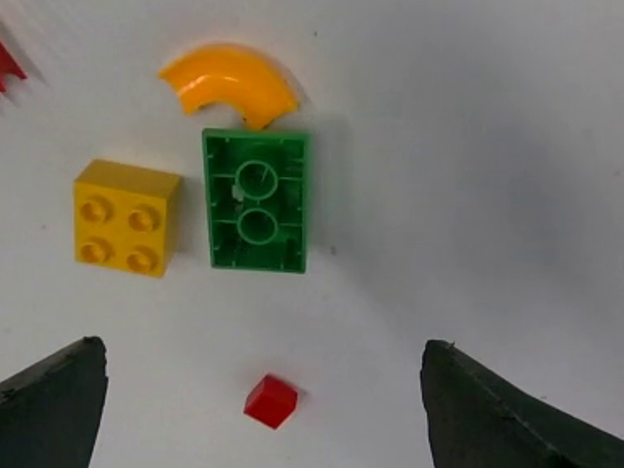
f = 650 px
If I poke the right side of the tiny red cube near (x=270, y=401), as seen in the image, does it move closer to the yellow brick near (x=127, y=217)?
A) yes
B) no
A

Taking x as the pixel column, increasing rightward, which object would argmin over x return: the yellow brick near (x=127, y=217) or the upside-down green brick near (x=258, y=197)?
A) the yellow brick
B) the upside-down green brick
A

